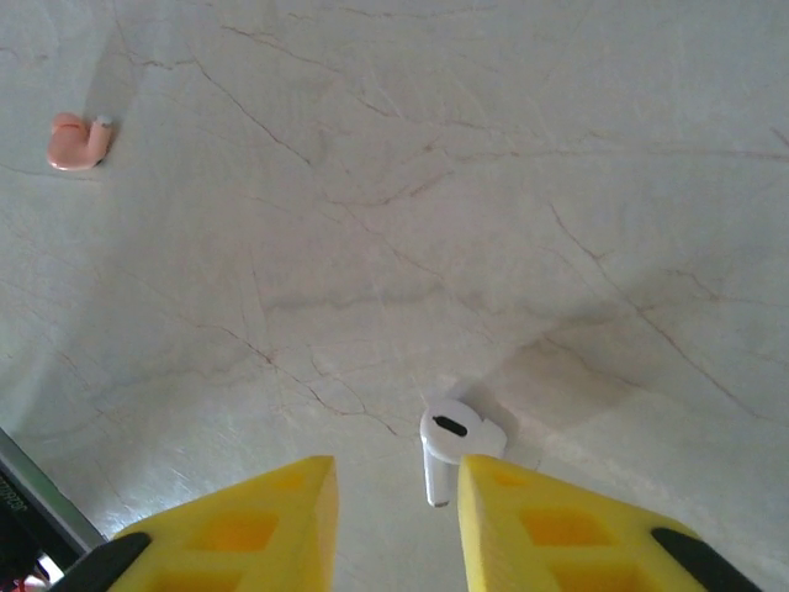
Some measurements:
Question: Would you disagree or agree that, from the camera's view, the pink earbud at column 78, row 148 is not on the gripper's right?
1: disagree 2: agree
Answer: 2: agree

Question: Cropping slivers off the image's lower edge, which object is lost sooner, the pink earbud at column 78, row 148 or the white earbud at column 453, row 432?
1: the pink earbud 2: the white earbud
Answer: 2: the white earbud

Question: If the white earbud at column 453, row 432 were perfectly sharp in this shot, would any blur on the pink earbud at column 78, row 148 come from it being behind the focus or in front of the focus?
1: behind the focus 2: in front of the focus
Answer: 1: behind the focus

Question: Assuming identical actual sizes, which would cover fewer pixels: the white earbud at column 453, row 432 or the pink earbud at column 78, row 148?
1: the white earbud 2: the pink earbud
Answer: 2: the pink earbud

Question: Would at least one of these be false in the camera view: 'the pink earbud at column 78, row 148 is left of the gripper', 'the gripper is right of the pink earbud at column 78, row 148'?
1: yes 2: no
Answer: 2: no

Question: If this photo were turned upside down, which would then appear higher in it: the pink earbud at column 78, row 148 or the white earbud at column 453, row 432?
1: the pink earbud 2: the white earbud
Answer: 2: the white earbud

